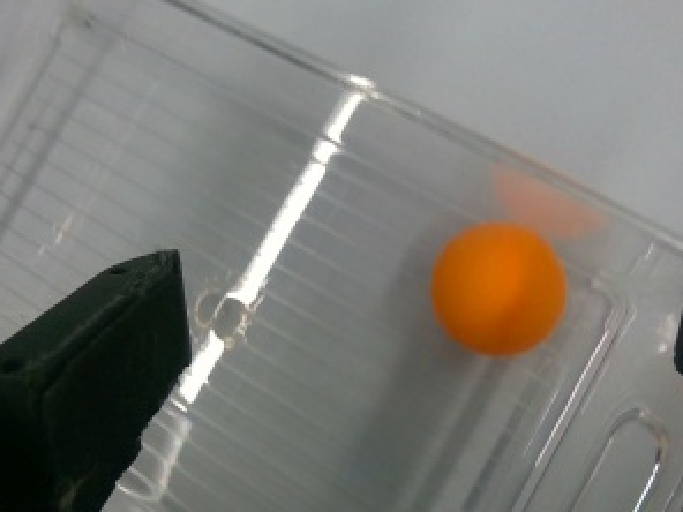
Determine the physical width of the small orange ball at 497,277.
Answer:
3.8 cm.
